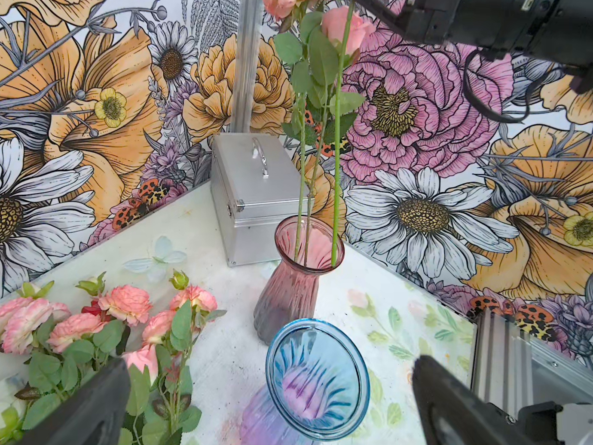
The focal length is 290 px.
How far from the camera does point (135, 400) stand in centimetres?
37.7

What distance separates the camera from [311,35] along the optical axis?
0.35m

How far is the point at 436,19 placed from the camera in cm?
21.7

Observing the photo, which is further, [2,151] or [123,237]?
[123,237]

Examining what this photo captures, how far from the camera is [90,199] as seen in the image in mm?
525

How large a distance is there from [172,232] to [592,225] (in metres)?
0.79

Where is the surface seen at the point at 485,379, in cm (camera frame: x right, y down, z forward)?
(34.5, 26.9, 57.4)

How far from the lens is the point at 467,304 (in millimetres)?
720

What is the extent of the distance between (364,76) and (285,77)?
193 millimetres

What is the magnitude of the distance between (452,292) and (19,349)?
823 millimetres

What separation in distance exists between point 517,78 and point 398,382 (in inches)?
20.00

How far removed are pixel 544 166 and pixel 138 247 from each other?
2.514 ft

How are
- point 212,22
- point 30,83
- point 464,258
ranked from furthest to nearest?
1. point 464,258
2. point 212,22
3. point 30,83

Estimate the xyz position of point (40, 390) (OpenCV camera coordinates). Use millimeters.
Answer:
(-326, 199, 349)

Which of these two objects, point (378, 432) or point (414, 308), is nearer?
point (378, 432)

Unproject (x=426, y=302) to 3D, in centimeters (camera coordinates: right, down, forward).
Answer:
(28.2, 16.3, 66.7)

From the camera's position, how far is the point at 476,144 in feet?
1.82

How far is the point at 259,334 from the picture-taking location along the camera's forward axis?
505 millimetres

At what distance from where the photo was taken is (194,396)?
0.43 metres

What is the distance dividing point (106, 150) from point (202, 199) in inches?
10.29

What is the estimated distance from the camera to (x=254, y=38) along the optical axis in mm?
664

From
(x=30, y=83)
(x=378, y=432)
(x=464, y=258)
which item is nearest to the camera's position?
(x=30, y=83)

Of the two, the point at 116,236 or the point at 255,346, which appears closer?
the point at 255,346
